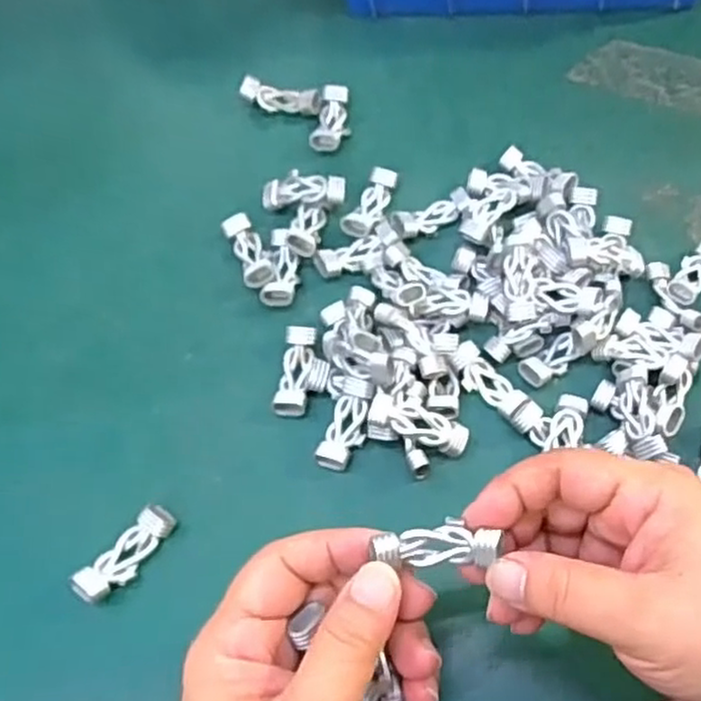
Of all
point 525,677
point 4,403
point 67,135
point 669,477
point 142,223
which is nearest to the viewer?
point 669,477

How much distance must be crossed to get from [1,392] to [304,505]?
0.524ft

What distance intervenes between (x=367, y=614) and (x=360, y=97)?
31.6 centimetres

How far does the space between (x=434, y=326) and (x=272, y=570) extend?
159 mm

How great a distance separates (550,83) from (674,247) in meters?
0.136

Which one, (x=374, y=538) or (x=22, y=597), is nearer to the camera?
(x=374, y=538)

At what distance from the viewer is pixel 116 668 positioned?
31.0cm

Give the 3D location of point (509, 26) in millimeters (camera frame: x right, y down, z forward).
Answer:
(105, -202, 462)

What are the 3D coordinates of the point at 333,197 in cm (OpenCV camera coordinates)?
(-0.3, -7.6, 39.2)

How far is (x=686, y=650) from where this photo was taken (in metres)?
0.184

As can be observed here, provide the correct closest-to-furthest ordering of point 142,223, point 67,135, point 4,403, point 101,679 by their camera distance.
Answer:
point 101,679, point 4,403, point 142,223, point 67,135

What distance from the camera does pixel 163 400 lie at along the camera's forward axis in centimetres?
37.0

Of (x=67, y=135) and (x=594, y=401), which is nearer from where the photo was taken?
(x=594, y=401)

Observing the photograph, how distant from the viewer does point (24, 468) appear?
363 millimetres

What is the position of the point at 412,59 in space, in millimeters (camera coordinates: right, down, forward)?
(44, -175, 459)

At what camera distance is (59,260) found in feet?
1.392

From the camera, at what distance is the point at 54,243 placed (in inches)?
16.91

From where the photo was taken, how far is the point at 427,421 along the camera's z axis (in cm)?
31.8

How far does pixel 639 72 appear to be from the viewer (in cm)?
41.7

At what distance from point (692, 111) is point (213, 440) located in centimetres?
32.2

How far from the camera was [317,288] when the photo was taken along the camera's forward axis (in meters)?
0.382

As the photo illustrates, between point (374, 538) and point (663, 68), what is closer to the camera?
point (374, 538)

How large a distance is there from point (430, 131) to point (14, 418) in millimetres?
258
